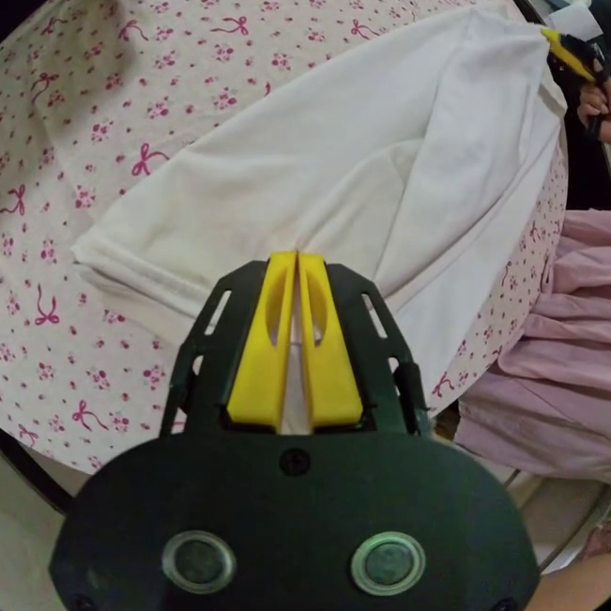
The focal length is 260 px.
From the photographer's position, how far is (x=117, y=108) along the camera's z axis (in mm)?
133

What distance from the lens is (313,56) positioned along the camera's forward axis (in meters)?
0.165

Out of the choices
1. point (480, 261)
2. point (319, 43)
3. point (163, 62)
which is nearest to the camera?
point (163, 62)

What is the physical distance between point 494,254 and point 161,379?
0.337 m

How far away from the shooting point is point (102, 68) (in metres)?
0.117

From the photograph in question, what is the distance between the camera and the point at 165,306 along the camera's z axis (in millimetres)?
171

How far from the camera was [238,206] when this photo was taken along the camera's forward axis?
6.80 inches

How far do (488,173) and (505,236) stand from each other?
0.245 feet

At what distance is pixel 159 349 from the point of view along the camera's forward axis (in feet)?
0.593

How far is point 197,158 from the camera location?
0.157m

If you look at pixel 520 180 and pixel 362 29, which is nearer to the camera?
pixel 362 29

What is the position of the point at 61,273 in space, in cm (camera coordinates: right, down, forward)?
(-18.6, -1.5, 14.8)

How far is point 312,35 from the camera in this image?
159 millimetres

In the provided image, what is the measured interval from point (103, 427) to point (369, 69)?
40.6cm

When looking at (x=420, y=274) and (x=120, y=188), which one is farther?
(x=420, y=274)

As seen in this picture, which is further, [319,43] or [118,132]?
[319,43]

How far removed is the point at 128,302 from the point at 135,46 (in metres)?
0.219

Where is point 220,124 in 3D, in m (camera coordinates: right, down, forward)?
(-0.064, -0.133, 0.159)

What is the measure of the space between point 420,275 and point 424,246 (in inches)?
1.02

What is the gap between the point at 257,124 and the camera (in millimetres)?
163

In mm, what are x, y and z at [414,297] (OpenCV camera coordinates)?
(98, -5, 227)

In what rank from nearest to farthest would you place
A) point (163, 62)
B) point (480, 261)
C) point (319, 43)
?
point (163, 62) < point (319, 43) < point (480, 261)

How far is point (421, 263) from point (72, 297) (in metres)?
0.287
